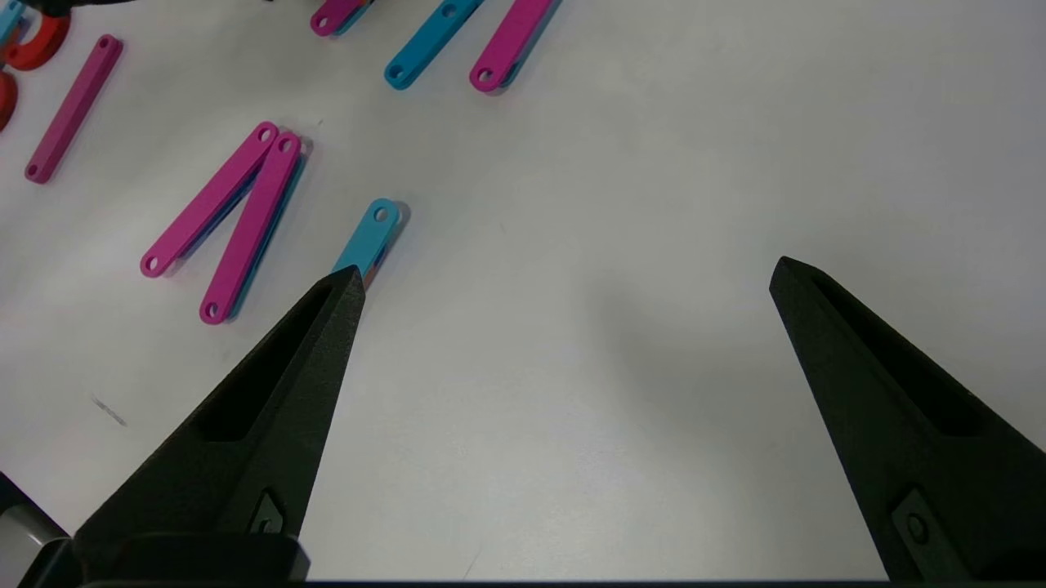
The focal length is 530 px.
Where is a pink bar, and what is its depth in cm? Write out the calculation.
Location: (74, 107)
Edges: (34, 182), (115, 37)
Span in pixels = √((115 - 34)² + (182 - 37)²) = 166 px
True span ≈ 12.6 cm
Depth = focal length · true span / span in pixels = 530 · 12.6 / 166 = 40.2 cm
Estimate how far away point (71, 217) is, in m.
0.389
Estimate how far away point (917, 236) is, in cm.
24.1
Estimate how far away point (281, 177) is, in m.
0.329
